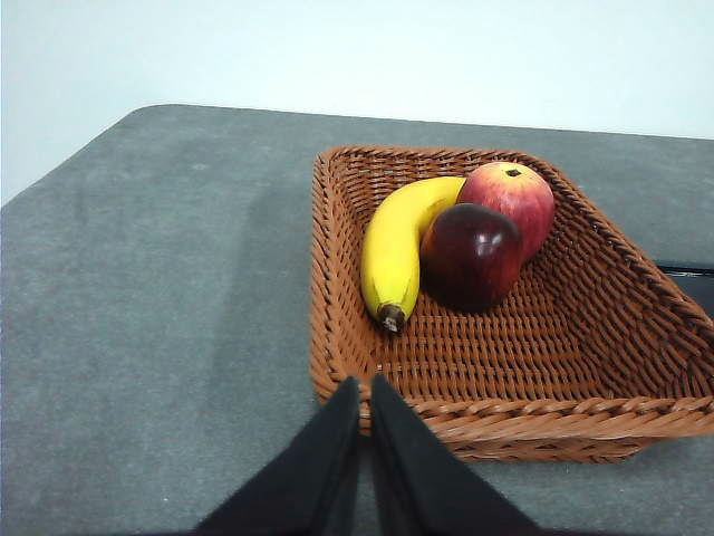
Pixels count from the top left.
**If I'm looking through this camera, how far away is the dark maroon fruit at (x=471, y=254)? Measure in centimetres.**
30.0 centimetres

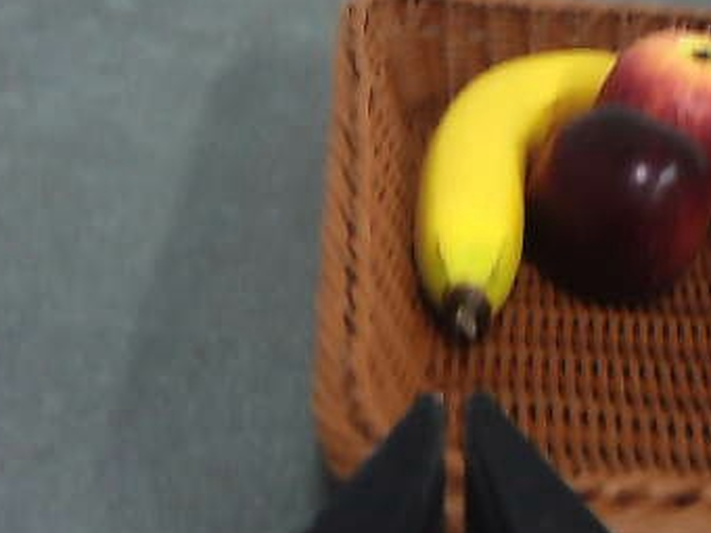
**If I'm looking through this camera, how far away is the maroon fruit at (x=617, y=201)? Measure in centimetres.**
29.8 centimetres

